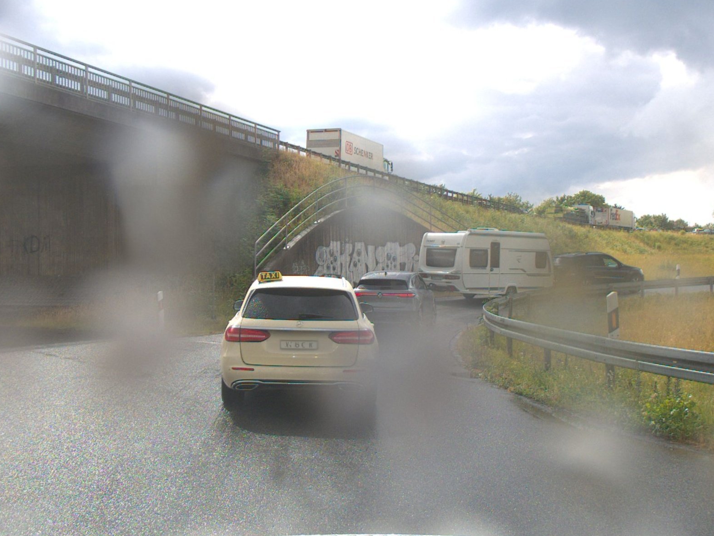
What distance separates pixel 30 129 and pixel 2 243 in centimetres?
899

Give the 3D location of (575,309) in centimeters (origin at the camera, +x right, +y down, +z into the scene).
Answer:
(732, 132, 2486)

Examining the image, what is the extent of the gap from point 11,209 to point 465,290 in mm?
18440

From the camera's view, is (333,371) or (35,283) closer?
(333,371)

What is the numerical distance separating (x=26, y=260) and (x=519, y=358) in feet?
74.9

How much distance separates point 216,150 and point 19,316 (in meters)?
9.73

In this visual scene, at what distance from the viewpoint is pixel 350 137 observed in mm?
48433

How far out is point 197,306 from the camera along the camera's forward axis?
77.9 feet

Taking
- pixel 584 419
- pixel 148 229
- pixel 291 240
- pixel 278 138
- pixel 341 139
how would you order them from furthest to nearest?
pixel 341 139, pixel 278 138, pixel 291 240, pixel 148 229, pixel 584 419

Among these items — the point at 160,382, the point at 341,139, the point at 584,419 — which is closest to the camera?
the point at 584,419

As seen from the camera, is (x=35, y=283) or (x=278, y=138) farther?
(x=278, y=138)

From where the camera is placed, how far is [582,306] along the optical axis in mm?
25280

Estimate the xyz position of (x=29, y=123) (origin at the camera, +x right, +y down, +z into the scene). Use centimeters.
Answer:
(-1003, -422, 2225)

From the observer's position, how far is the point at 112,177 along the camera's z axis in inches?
1092

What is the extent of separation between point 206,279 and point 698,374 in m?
20.5

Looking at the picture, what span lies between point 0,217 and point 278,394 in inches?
1029

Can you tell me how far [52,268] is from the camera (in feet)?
94.2

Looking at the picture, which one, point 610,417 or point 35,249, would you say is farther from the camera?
point 35,249

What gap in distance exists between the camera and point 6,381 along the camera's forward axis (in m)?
9.95

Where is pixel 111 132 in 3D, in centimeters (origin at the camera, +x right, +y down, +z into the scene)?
(-845, -444, 2507)

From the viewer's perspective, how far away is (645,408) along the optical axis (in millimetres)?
7797

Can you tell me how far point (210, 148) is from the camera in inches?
1165

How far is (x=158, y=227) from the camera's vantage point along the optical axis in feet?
71.6
